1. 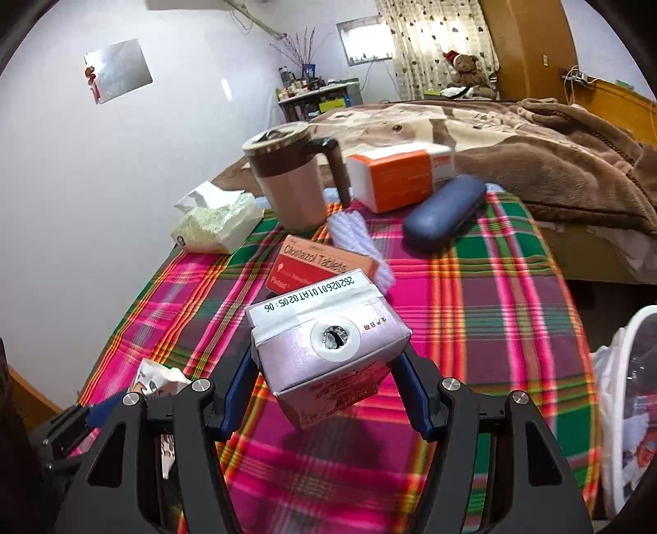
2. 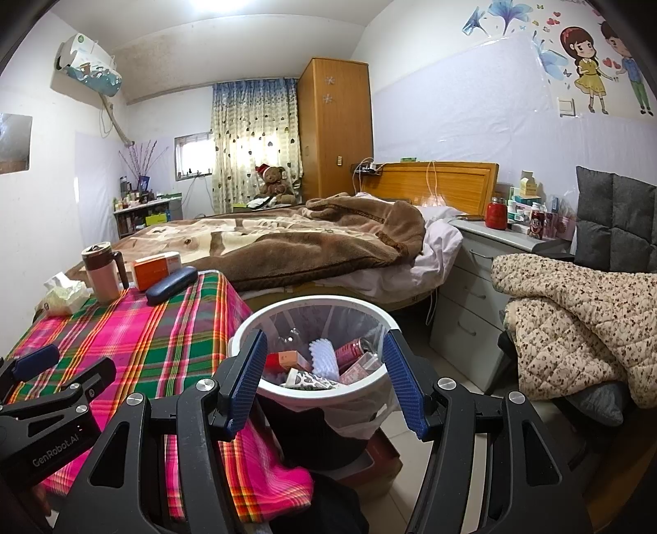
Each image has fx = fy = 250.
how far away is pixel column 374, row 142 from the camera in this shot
83.2 inches

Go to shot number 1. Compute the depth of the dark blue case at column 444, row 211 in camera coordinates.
9.7 inches

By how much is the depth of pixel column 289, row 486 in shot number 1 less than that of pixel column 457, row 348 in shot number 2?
29.3 inches

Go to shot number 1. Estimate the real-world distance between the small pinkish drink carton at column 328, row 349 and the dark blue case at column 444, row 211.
8.9 inches

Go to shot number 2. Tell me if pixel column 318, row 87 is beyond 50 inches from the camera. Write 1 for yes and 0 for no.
1

